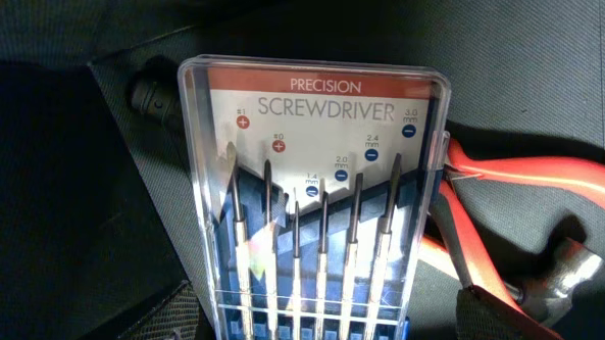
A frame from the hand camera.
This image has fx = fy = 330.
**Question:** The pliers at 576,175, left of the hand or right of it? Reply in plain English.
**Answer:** Looks like right.

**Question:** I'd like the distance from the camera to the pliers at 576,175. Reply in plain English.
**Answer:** I'd say 4.5 in.

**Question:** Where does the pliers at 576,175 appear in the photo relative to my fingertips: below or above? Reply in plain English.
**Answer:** In the photo, the pliers at 576,175 is above the fingertips.

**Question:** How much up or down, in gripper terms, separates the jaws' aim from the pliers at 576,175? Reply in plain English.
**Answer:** Target offset 1.0 in up.

